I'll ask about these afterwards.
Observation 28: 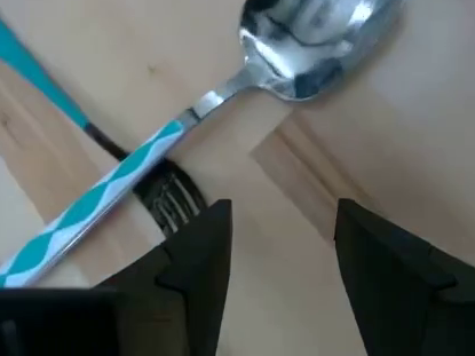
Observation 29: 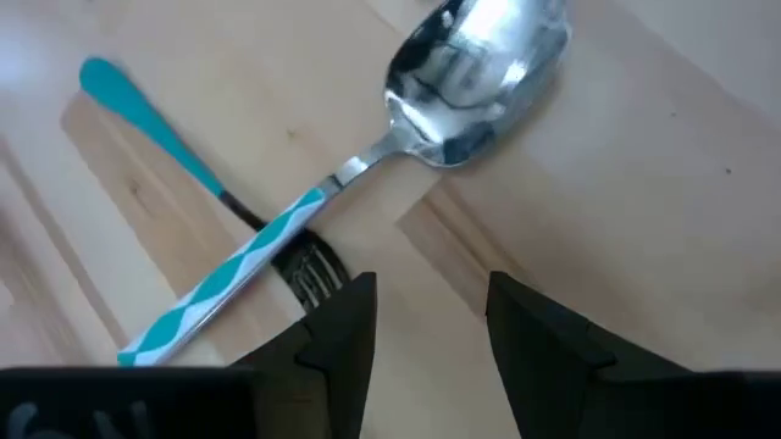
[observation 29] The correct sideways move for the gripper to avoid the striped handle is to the right.
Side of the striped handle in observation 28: left.
